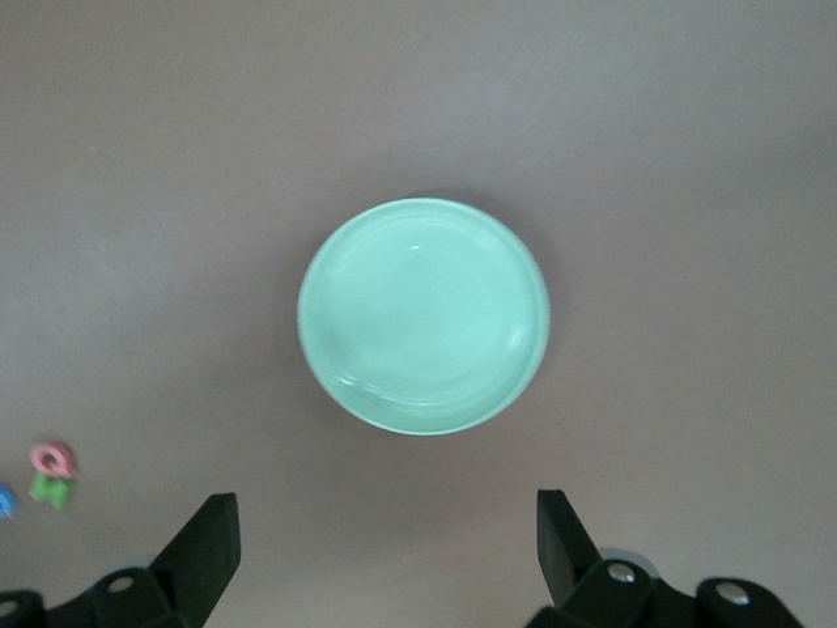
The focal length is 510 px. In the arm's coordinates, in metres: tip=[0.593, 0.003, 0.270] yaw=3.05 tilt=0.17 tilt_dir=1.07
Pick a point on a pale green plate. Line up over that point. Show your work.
Pale green plate: at (423, 314)
Going straight down, the gripper lands at: (426, 302)
Gap right in the image ~ -0.003 m
Gap up in the image ~ -0.011 m
Image right, in the arm's axes = (cos(yaw), sin(yaw)) = (cos(3.05), sin(3.05)) = (-0.996, 0.091)
Image up, in the arm's axes = (-sin(yaw), cos(yaw)) = (-0.091, -0.996)
Move = gap right * image right + gap up * image up = -0.003 * (-0.996, 0.091) + (-0.011) * (-0.091, -0.996) = (0.004, 0.011) m
Target = tip + move = (0.593, 0.003) + (0.004, 0.011) = (0.597, 0.014) m
Distance to move = sqrt(0.004**2 + 0.011**2) = 0.012 m
Lined up before the move (within 0.02 m)? 0.012 < 0.02, so yes
